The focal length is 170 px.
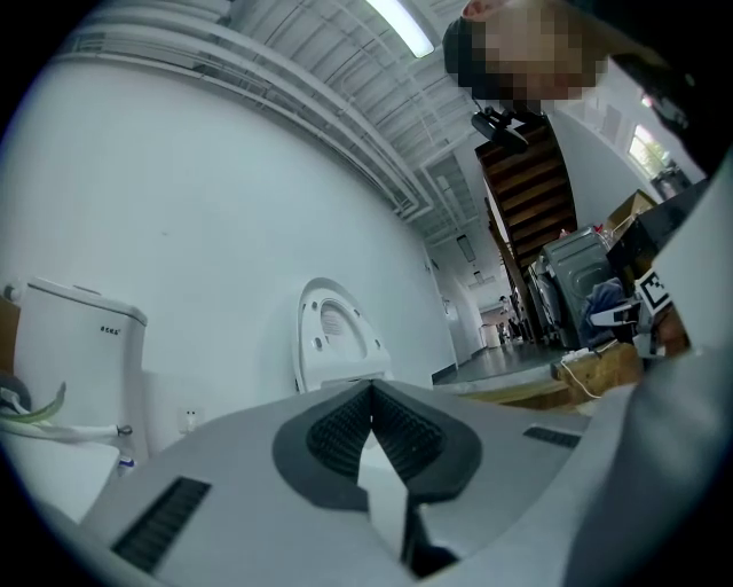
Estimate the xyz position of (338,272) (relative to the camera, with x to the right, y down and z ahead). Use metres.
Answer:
(-0.164, -0.138, 1.014)

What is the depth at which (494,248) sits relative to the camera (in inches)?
137.84

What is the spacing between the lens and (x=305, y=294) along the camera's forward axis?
656 millimetres

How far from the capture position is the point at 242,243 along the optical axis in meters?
0.618

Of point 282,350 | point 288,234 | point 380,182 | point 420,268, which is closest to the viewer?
point 282,350

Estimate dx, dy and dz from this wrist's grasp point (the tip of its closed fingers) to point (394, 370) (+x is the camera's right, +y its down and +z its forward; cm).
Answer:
(18.0, 44.3, 96.1)

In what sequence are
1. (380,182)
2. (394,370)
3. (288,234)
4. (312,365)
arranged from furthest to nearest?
(380,182) → (394,370) → (288,234) → (312,365)

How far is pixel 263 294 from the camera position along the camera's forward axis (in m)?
0.630

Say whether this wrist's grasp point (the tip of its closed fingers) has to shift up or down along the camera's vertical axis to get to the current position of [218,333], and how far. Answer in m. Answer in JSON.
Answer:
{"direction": "down", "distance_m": 0.071}

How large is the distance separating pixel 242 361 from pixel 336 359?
1.061ft

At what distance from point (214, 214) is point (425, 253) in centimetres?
267.7

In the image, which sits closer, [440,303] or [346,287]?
[346,287]

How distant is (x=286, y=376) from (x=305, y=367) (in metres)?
0.196

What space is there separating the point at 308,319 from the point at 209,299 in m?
0.357

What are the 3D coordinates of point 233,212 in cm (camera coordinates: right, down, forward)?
(-59.5, -37.1, 61.8)

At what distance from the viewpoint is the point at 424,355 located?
1455mm

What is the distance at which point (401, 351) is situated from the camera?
3.973 ft

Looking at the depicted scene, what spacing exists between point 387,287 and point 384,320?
1.041 feet

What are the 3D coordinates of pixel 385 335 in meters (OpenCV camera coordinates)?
(0.131, 0.269, 1.136)

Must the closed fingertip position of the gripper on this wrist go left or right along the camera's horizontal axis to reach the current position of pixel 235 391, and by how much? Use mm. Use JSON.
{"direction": "left", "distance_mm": 426}

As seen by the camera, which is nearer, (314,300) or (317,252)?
(314,300)

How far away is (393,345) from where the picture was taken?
1160 mm

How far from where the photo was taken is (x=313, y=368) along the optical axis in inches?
18.27

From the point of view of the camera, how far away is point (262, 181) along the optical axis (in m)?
0.799

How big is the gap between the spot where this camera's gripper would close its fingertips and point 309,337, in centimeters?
45.8

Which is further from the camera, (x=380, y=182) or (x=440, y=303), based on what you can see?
(x=440, y=303)

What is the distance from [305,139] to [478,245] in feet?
12.457
